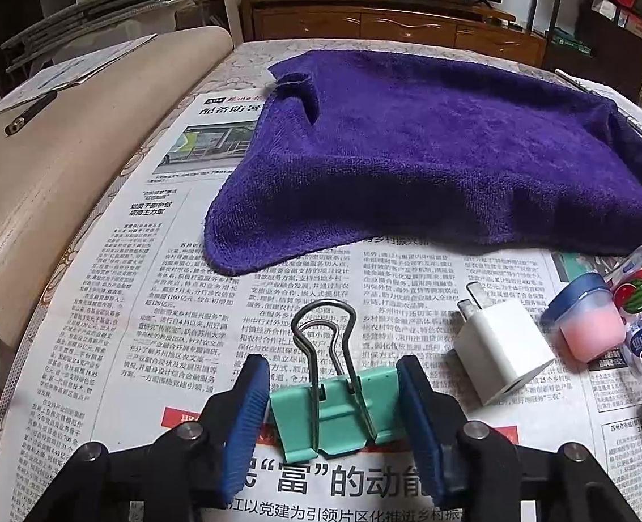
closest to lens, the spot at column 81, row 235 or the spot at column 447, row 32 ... The spot at column 81, row 235
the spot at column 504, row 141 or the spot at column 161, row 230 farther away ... The spot at column 504, row 141
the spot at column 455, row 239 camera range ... 16.1 cm
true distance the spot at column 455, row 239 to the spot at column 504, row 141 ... 13.2 cm
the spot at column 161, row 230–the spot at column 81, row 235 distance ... 6.4 cm
